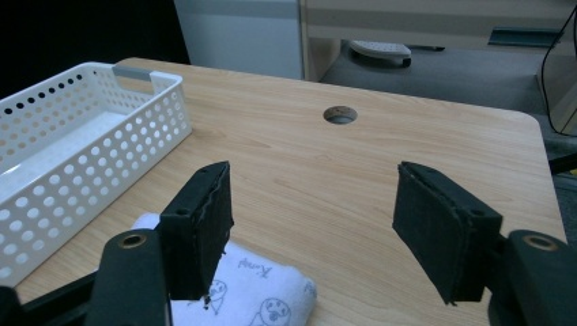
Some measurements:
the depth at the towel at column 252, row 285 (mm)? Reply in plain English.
In camera coordinates, the towel at column 252, row 285 has a depth of 209 millimeters.
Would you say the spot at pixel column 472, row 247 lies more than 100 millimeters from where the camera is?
No
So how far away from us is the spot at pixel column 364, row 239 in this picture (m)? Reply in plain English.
The z-distance from the camera to the spot at pixel column 364, row 239 is 0.274 meters.
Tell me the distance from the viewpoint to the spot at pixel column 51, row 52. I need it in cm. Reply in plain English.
The spot at pixel column 51, row 52 appears at a camera distance of 100.8 centimeters.
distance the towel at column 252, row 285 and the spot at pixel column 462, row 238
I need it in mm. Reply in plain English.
Taking depth into account, the towel at column 252, row 285 and the spot at pixel column 462, row 238 are 171 millimeters apart.
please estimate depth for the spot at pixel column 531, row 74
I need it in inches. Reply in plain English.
The spot at pixel column 531, row 74 sits 61.8 inches from the camera.
